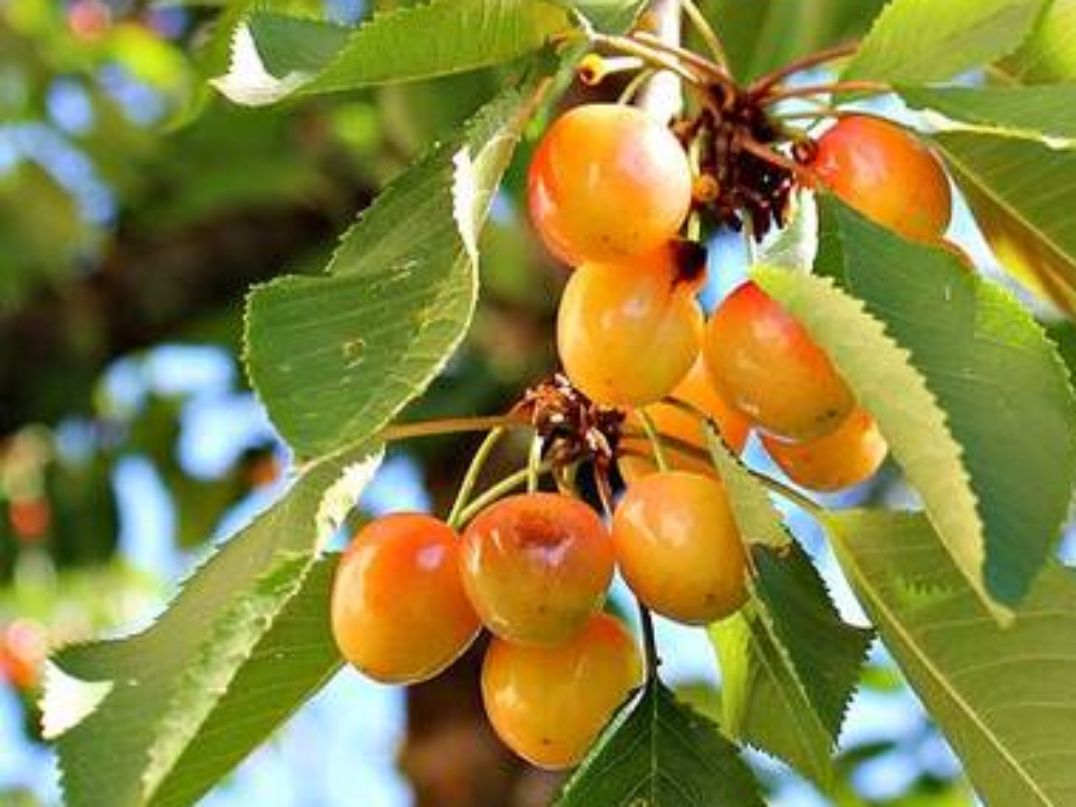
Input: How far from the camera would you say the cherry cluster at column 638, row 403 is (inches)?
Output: approximately 17.7 in
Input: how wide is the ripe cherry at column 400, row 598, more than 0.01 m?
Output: yes
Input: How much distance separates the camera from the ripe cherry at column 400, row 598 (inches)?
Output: approximately 17.9 in
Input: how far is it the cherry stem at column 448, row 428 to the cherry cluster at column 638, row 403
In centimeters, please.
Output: approximately 3.0 cm
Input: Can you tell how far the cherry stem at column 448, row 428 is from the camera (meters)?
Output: approximately 0.466 m
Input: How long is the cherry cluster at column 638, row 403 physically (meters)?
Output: approximately 0.090 m
